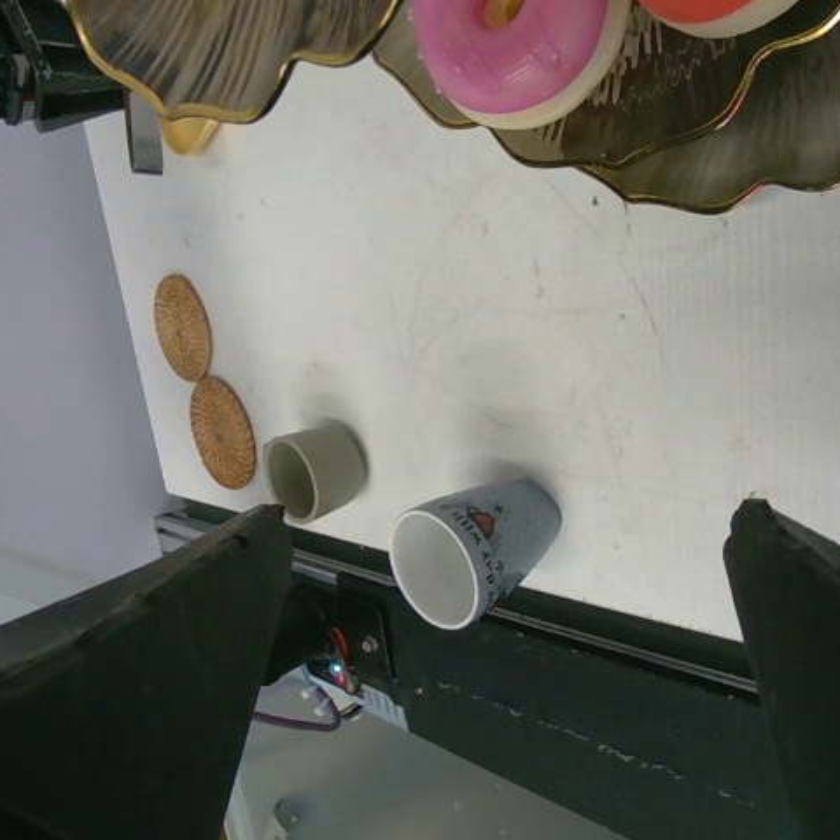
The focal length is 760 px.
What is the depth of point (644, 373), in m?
0.39
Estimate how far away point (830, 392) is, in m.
0.34
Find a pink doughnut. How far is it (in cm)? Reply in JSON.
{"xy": [520, 53], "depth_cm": 21.5}
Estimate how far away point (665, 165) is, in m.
0.32
